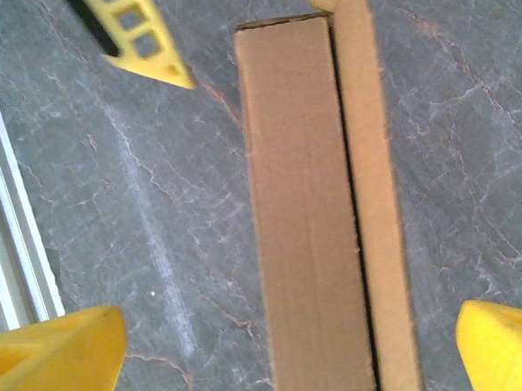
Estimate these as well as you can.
The box located at column 308, row 226 is how far from the camera?

14.1 centimeters.

What's the left-right separation from the fingertips to the box located at column 308, row 226?

0.8 centimeters to the right.

